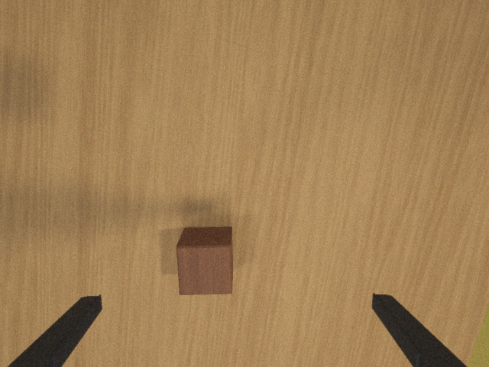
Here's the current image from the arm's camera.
[request] Tell me the along-axis distance from the gripper's tips to the cube.
Options: 44 mm | 94 mm
[reply] 94 mm
[request] Work out how far left or right the cube is from the claw.
Options: right 21 mm | left 21 mm
[reply] left 21 mm
[request] In the wrist image, what vertical offset does the surface at (x=121, y=5) have from the end effector's pointing axis?
Options: down 131 mm | up 131 mm
[reply] up 131 mm
[request] The surface at (x=64, y=202) on the left side of the tool?
Options: No | Yes
[reply] Yes
[request] sideways offset the surface at (x=197, y=85) vs gripper
Options: left 27 mm | right 27 mm
[reply] left 27 mm
